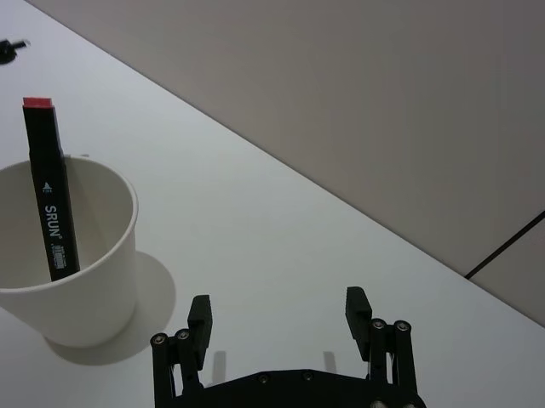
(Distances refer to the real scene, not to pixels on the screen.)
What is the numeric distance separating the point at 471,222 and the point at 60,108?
0.47 m

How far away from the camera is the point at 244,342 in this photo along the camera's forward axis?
275 millimetres

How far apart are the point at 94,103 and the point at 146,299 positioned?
0.888ft

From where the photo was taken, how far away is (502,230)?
0.918 ft

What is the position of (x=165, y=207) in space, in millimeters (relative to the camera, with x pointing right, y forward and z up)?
(-108, 343, -4)

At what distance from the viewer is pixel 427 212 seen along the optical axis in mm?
316

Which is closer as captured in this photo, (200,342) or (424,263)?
(200,342)

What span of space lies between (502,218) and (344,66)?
0.599 ft

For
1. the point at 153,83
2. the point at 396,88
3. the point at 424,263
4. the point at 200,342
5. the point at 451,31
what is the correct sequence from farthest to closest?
the point at 153,83, the point at 424,263, the point at 396,88, the point at 451,31, the point at 200,342

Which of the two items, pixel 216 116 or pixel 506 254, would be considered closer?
pixel 506 254

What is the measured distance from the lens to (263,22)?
1.009ft

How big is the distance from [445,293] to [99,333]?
0.969 feet

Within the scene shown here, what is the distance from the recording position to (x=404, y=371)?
13.4 centimetres

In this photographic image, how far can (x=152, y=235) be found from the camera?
0.32 meters

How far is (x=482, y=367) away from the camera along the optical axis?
28.3 centimetres

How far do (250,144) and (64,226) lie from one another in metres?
0.24

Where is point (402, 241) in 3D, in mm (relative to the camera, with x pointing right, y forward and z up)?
(133, 339, -38)

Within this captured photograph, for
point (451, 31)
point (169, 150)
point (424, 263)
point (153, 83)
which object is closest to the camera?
point (451, 31)

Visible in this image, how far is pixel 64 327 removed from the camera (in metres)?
0.20

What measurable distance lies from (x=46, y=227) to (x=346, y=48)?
25.3 cm

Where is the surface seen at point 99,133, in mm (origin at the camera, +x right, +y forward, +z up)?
(-201, 389, 82)

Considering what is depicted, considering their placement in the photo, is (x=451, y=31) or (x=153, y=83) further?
(x=153, y=83)

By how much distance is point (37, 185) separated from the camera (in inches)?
7.37
